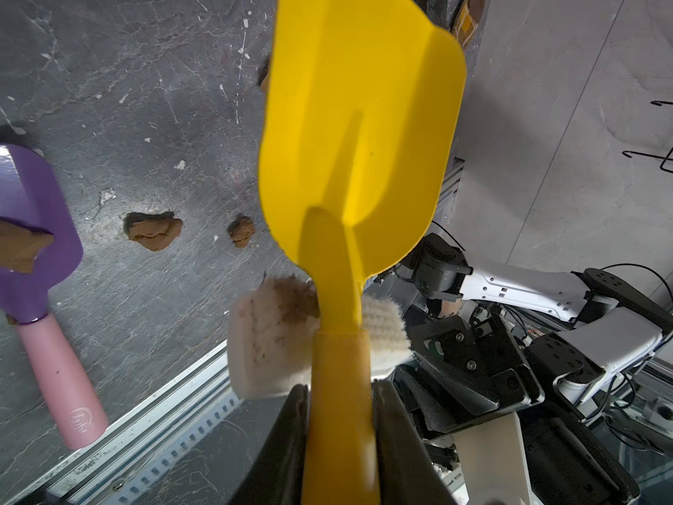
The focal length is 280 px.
Is the distance from the camera to the spot at pixel x=635, y=224 greater than the distance to the spot at pixel x=34, y=199?
a) Yes b) No
a
Is the distance from the camera to the spot at pixel x=16, y=303 greater than the distance to the spot at pixel x=614, y=247?
a) Yes b) No
b
Is the distance from the camera to the spot at pixel x=359, y=219 greater than the distance to the spot at pixel x=665, y=169?
a) No b) Yes
a
Check: the spot at pixel x=206, y=469 nearer than 0.06 meters to camera?
a) No b) Yes
a
